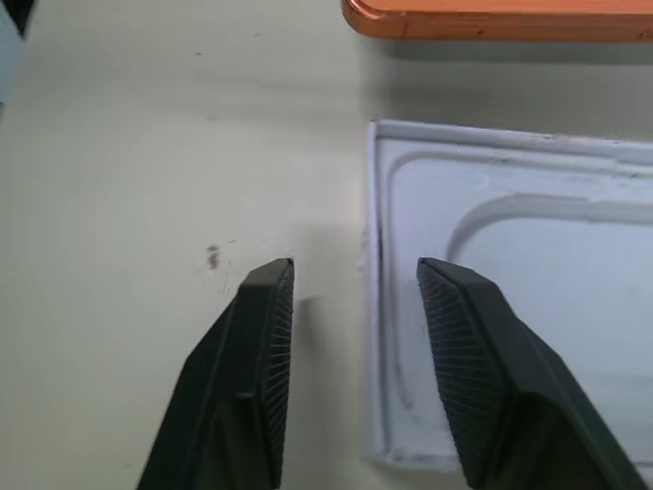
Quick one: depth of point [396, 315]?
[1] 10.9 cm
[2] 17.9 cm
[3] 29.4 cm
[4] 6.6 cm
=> 1
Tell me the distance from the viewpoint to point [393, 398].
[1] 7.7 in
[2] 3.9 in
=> 2
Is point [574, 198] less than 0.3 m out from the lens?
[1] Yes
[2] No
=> 1
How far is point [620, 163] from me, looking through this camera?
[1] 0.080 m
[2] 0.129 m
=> 2
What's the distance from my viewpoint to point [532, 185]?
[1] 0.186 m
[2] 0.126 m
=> 2
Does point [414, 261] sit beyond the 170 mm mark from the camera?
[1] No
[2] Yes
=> 1
